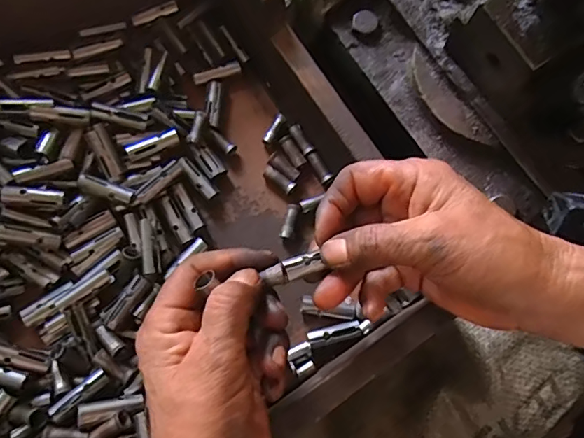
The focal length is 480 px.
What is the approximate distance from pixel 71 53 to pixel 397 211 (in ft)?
0.84

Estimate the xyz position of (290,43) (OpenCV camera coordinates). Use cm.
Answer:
(-0.1, -11.9, 32.8)

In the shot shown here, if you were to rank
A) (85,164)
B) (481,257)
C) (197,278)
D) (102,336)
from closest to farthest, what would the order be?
1. (481,257)
2. (197,278)
3. (102,336)
4. (85,164)

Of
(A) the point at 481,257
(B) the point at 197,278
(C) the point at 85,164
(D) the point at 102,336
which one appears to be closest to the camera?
(A) the point at 481,257

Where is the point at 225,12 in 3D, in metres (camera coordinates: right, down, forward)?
(-0.052, -0.162, 0.380)

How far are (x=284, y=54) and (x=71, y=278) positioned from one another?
206 millimetres

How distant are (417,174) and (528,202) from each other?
0.427ft

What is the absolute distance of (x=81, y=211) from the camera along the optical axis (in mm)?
324

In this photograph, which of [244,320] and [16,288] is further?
[16,288]

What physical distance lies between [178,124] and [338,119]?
0.12 metres

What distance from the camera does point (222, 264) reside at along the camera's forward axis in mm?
248

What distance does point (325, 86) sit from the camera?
32.5cm

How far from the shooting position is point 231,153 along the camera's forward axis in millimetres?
358

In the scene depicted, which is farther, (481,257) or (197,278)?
(197,278)

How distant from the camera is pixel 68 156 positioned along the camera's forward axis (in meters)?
0.33

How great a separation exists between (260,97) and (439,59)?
0.13m

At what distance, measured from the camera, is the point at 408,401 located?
1.103ft

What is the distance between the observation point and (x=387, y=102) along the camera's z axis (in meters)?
0.35

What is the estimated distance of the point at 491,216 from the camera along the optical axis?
0.23 metres

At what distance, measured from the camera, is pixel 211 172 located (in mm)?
347

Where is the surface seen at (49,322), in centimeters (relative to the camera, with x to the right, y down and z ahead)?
(-15.8, 6.8, 31.4)

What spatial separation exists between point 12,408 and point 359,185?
24.6cm
